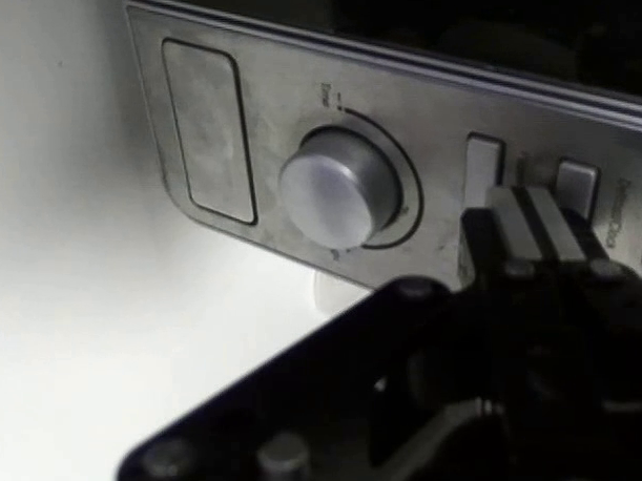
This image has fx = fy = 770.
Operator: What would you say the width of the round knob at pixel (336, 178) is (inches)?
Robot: roughly 1.1 inches
